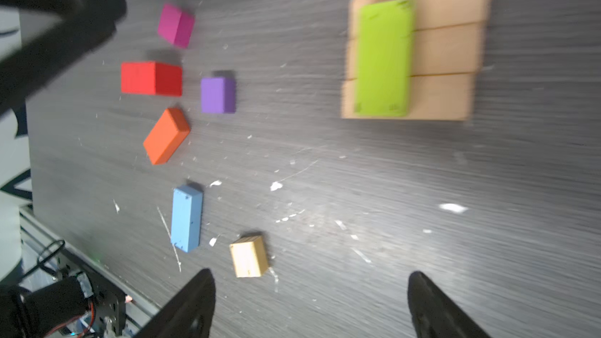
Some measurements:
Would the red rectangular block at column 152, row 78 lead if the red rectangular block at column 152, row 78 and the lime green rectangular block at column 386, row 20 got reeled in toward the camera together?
no
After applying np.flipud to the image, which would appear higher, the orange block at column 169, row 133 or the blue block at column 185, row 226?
the blue block
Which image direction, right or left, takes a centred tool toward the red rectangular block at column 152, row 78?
left
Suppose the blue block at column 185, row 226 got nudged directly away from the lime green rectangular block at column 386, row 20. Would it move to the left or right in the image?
left
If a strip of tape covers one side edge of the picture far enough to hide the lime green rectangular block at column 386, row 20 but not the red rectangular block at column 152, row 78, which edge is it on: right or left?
right
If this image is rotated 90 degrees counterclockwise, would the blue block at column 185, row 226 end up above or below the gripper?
below
